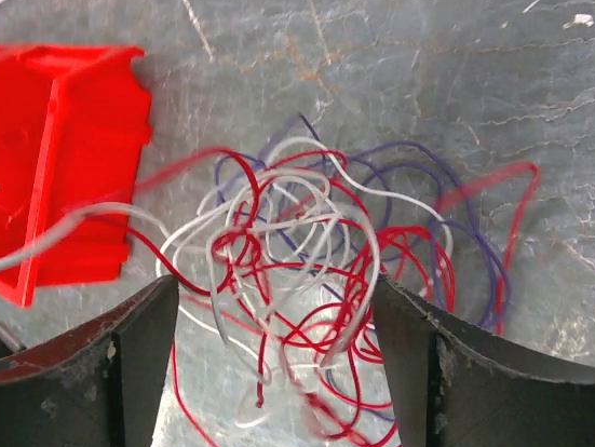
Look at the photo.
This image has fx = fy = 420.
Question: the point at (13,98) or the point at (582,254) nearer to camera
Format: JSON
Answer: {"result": "point at (582,254)"}

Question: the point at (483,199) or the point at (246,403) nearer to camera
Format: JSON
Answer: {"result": "point at (483,199)"}

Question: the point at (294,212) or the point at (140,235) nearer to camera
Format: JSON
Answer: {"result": "point at (294,212)"}

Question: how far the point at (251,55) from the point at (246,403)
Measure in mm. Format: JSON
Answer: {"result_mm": 224}

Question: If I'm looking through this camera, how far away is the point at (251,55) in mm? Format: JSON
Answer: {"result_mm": 276}

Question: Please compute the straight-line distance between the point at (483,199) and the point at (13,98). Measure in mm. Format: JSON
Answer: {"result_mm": 336}

